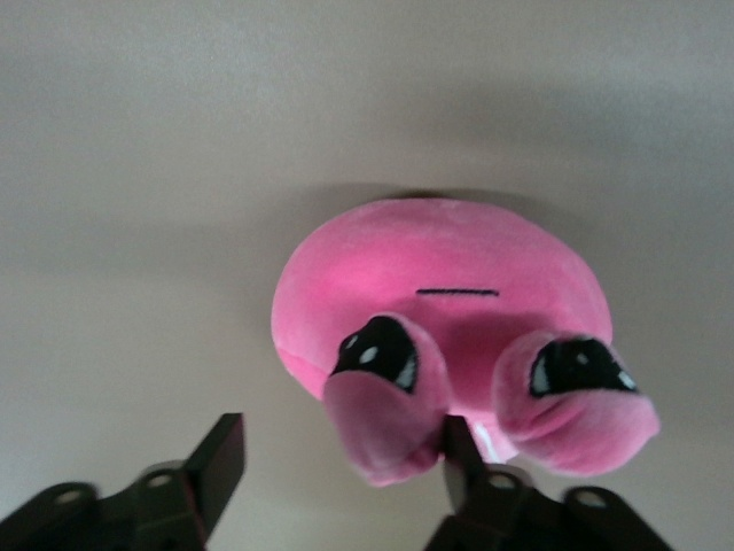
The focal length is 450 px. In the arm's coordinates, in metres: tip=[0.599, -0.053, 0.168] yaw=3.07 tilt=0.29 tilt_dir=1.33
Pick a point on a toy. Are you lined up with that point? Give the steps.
Toy: pixel (442, 281)
Going straight down, the gripper lands at: (366, 285)
Error right in the image ≈ 0.037 m
Error up in the image ≈ 0.053 m
Image right, in the arm's axes = (cos(yaw), sin(yaw)) = (cos(3.07), sin(3.07)) = (-0.997, 0.072)
Image up, in the arm's axes = (-sin(yaw), cos(yaw)) = (-0.072, -0.997)
Move = error right * image right + error up * image up = 0.037 * (-0.997, 0.072) + 0.053 * (-0.072, -0.997) = (-0.041, -0.050) m
Goal = tip + move = (0.599, -0.053) + (-0.041, -0.050) = (0.558, -0.103) m
Distance to move = sqrt((-0.041)^2 + (-0.050)^2) = 0.065 m
Lined up (within 0.02 m)? 0.065 >= 0.02, so no
